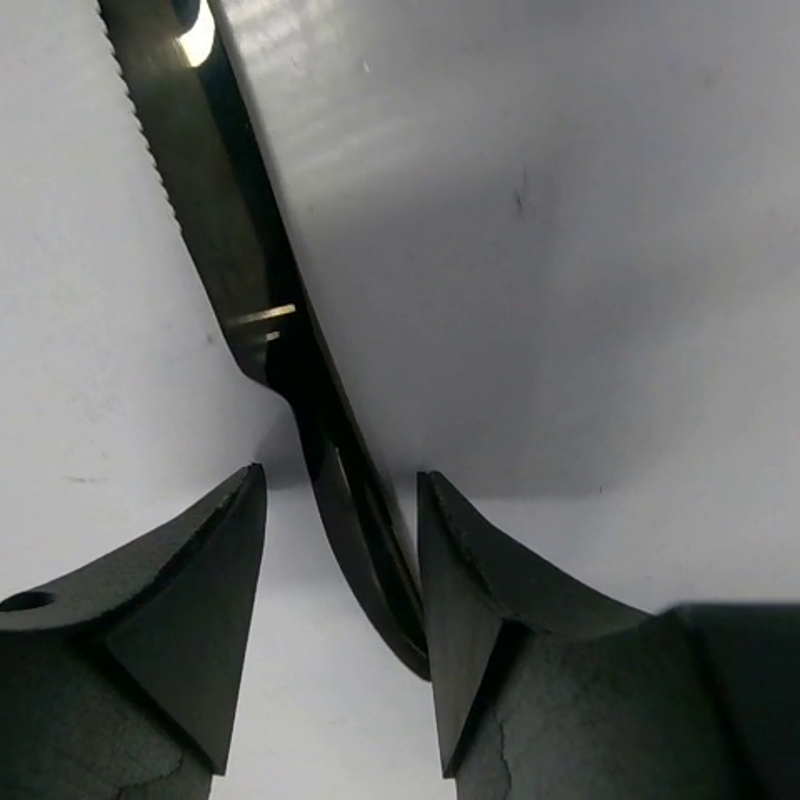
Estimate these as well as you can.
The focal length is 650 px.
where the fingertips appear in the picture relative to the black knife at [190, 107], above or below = below
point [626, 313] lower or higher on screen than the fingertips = higher
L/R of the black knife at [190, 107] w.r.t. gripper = left
